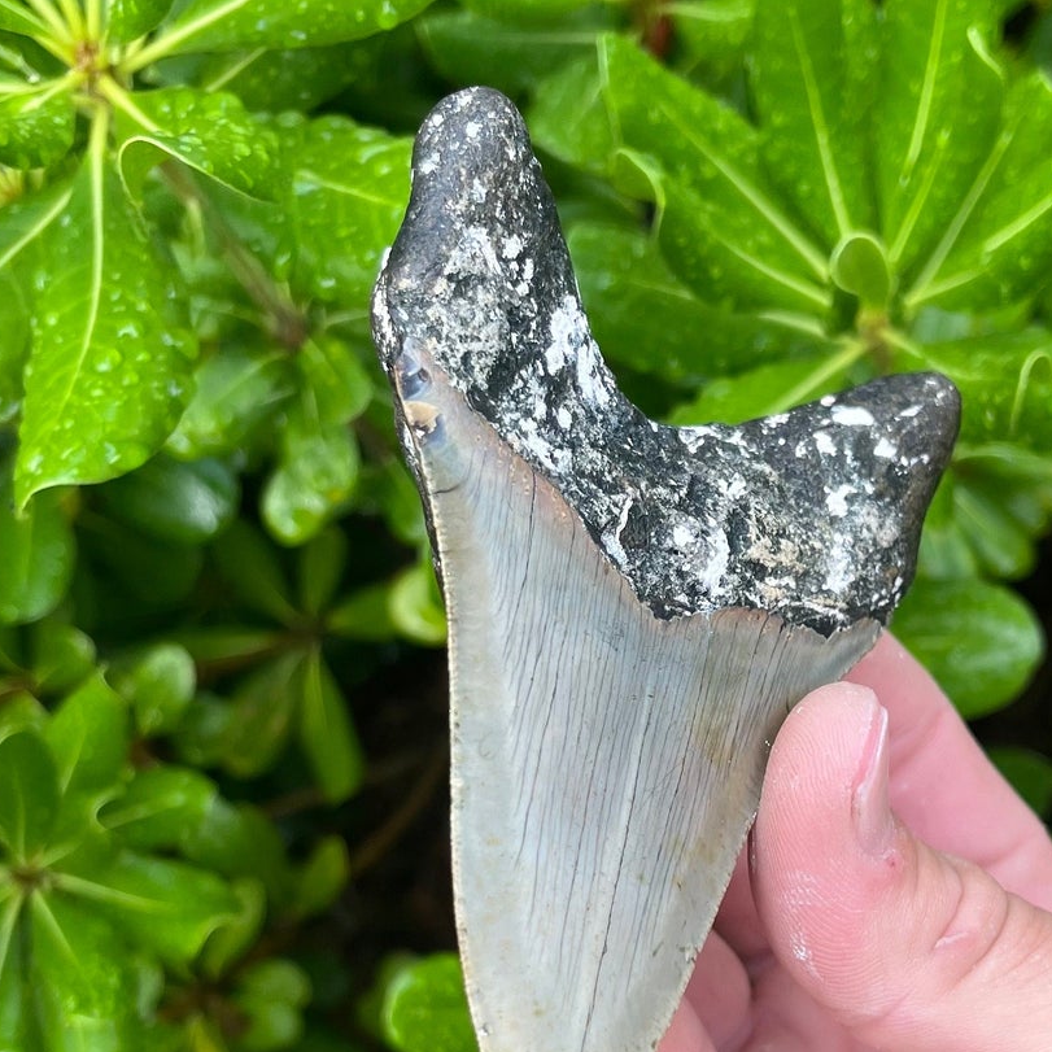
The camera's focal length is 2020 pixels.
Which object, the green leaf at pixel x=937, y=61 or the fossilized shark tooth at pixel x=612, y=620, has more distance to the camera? The green leaf is farther.
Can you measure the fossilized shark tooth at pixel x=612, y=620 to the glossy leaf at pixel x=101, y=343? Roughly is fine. Best guess: 7 centimetres.
